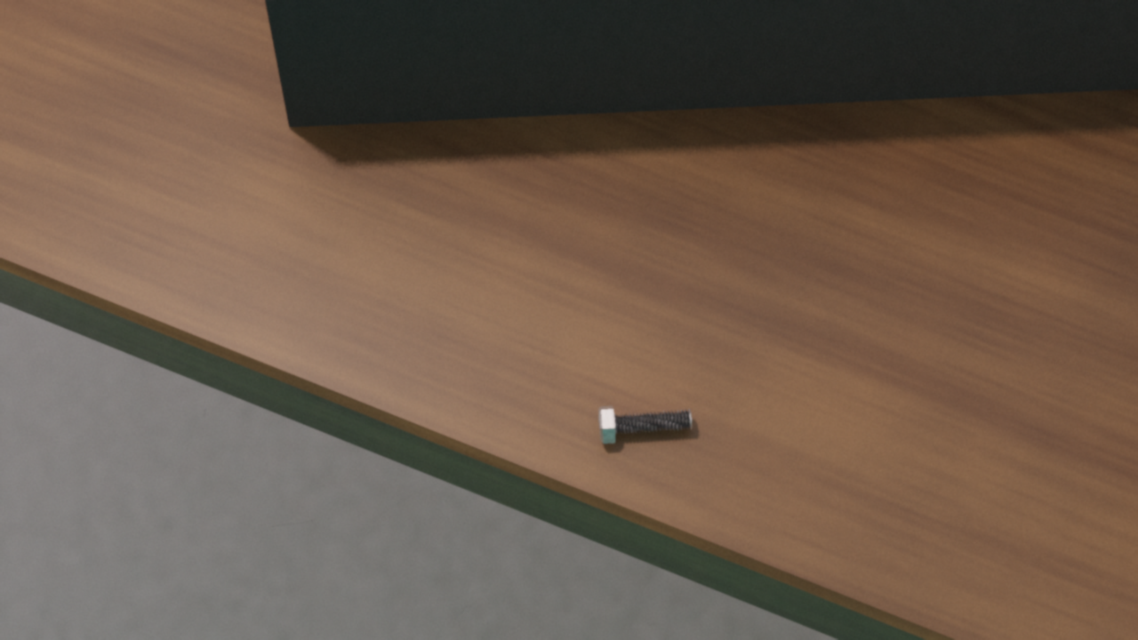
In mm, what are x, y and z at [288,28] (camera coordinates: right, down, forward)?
(-62, -65, 720)

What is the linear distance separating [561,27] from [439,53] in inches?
1.17

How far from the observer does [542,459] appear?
739mm

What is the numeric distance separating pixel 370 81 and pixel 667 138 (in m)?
0.073

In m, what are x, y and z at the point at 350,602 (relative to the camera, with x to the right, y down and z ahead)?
(-0.092, 0.118, 1.356)

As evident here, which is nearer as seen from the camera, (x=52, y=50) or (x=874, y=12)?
(x=874, y=12)

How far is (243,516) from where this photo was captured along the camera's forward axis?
1370mm

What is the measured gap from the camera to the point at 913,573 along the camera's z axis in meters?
0.729

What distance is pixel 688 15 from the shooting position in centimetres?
72.4

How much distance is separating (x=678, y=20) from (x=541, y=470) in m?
0.107

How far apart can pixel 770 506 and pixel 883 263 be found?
66 millimetres

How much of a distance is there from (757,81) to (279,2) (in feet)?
0.391

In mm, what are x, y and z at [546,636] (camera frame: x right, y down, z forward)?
(-9, 132, 1351)

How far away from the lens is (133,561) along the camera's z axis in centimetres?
136.2

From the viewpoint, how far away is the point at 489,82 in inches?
29.57

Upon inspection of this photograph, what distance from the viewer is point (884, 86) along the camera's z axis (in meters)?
0.764

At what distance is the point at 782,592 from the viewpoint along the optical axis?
737 millimetres

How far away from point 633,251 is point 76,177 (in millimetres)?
133

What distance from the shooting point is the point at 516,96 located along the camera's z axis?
0.759 m
